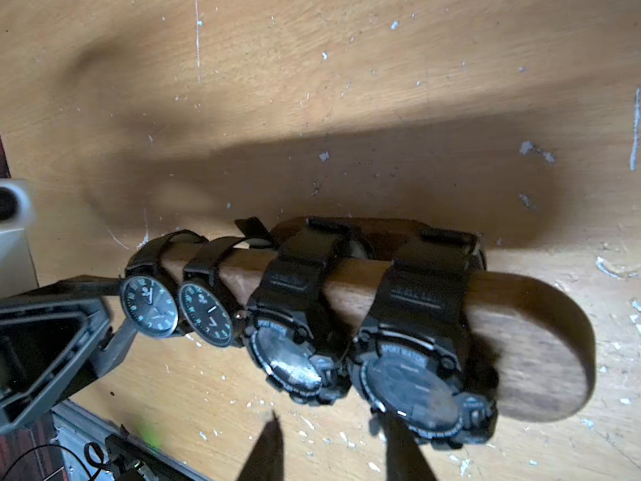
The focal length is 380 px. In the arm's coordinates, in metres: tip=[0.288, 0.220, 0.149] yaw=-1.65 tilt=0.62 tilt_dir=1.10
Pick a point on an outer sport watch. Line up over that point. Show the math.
Outer sport watch: pixel (416, 393)
Going straight down, the gripper lands at: (390, 362)
Gap right in the image: about 0.008 m
Gap up in the image: about -0.011 m
Image right, in the arm's axes = (cos(yaw), sin(yaw)) = (cos(-1.65), sin(-1.65)) = (-0.079, -0.997)
Image up, in the arm's axes = (-sin(yaw), cos(yaw)) = (0.997, -0.079)
Move = gap right * image right + gap up * image up = 0.008 * (-0.079, -0.997) + (-0.011) * (0.997, -0.079) = (-0.012, -0.007) m
Goal = tip + move = (0.288, 0.220) + (-0.012, -0.007) = (0.276, 0.213) m
Length of the move = sqrt((-0.012)^2 + (-0.007)^2) = 0.014 m
Lined up to begin with (within 0.02 m)? 0.014 < 0.02, so yes
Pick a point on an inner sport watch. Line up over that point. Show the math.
Inner sport watch: pixel (291, 363)
Going straight down, the gripper lands at: (390, 362)
Gap right in the image: about -0.047 m
Gap up in the image: about -0.020 m
Image right, in the arm's axes = (cos(yaw), sin(yaw)) = (cos(-1.65), sin(-1.65)) = (-0.079, -0.997)
Image up, in the arm's axes = (-sin(yaw), cos(yaw)) = (0.997, -0.079)
Move = gap right * image right + gap up * image up = -0.047 * (-0.079, -0.997) + (-0.020) * (0.997, -0.079) = (-0.016, 0.048) m
Goal = tip + move = (0.288, 0.220) + (-0.016, 0.048) = (0.272, 0.268) m
Length of the move = sqrt((-0.016)^2 + 0.048^2) = 0.051 m
Lined up to begin with (within 0.02 m)? 0.051 >= 0.02, so no
